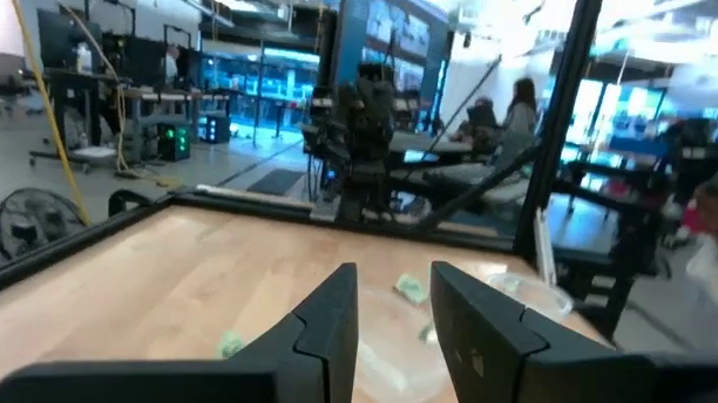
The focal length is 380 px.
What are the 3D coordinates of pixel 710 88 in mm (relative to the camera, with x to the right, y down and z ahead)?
(3570, -1149, 3868)

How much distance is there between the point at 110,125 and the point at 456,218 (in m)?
4.097

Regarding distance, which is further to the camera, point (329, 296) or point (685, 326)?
point (685, 326)

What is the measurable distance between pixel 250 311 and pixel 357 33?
1018 mm

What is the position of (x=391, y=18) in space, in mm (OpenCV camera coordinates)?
(111, -630, 1309)

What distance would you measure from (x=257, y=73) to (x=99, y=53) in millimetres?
1733

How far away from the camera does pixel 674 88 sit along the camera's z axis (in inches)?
159.21

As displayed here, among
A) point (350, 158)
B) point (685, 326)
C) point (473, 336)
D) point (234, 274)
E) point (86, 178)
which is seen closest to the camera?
point (473, 336)

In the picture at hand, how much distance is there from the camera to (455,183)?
0.979m

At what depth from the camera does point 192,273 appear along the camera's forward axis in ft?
1.666

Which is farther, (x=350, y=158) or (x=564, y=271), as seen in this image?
(x=564, y=271)

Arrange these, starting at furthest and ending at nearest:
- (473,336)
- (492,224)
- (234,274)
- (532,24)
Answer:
(532,24)
(492,224)
(234,274)
(473,336)

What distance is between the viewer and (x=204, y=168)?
4.191 meters

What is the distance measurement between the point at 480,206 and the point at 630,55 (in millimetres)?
4531

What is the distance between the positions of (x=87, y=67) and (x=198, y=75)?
4.532ft

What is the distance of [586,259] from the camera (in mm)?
777

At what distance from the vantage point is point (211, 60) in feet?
15.735

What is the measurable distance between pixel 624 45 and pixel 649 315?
3.189 meters

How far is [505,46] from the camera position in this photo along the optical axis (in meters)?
4.346

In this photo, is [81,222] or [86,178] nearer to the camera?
[81,222]

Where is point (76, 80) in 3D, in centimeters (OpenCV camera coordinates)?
(-263.9, -113.5, 351.3)

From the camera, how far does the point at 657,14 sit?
394.9 cm

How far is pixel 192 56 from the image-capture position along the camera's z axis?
470.9 cm
